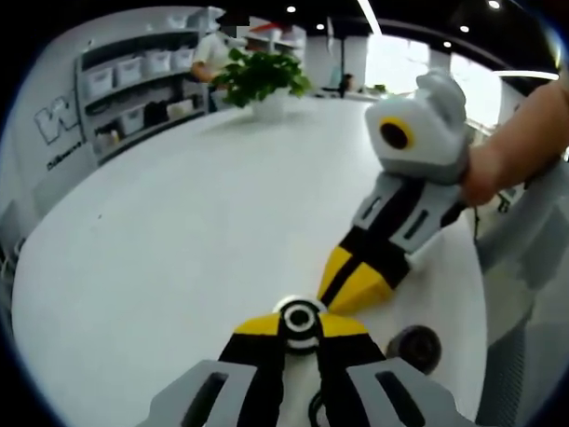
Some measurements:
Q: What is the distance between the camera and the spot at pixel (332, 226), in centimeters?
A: 22 centimeters from the camera.
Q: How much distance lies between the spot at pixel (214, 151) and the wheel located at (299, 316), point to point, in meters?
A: ~0.44 meters
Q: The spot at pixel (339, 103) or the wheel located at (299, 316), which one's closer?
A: I'd say the wheel located at (299, 316).
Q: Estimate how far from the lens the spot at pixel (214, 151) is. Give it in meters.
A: Approximately 0.45 meters.
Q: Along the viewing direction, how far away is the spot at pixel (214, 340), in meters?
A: Depth: 0.12 meters.
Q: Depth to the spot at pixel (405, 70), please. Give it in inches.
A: The depth is 123 inches.
